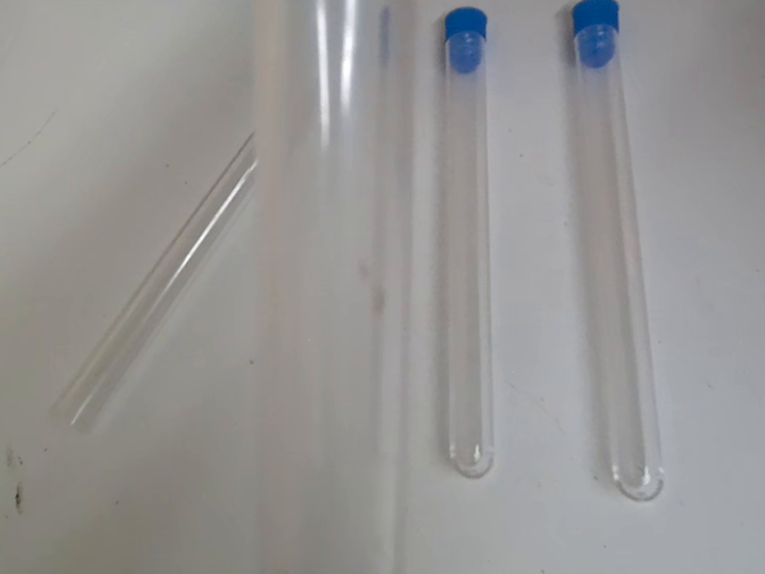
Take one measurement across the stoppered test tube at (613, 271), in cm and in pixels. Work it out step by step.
Physical size ≈ 16.1 cm
Edges: (587, 0), (635, 499)
Size in pixels = √((635 − 587)² + (499 − 0)²) = 501 px
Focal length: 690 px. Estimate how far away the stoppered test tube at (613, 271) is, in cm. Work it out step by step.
Distance from the camera = focal length × physical size / size in pixels = 690 × 16.1 / 501 = 22.2 cm
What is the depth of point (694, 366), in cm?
21.1
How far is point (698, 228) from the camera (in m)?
0.23
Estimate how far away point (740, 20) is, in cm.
24.9
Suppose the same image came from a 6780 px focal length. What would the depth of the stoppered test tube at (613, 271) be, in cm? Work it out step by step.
Distance from the camera = focal length × physical size / size in pixels = 6780 × 16.1 / 501 = 217.9 cm
